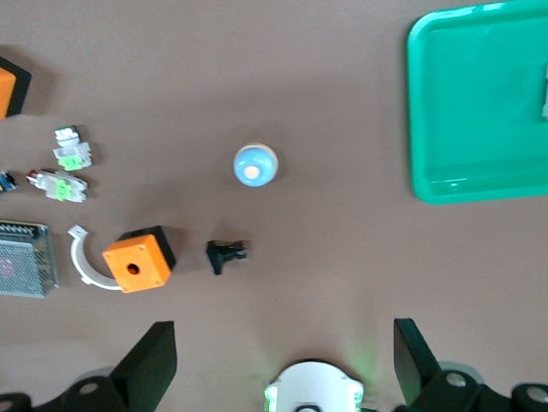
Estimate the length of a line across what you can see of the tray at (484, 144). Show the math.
Physical size: about 26.7 cm
Opposite edges: (508, 1), (524, 195)
Size in pixels = sqrt((524 - 508)^2 + (195 - 1)^2) = 195 px
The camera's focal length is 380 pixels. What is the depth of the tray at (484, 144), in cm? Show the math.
Depth = focal length * physical size / size in pixels = 380 * 26.7 / 195 = 52.0 cm
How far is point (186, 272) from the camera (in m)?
0.666
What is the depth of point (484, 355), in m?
0.703
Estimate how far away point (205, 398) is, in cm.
78.6
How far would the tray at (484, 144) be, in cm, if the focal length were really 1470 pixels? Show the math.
Depth = focal length * physical size / size in pixels = 1470 * 26.7 / 195 = 201.3 cm
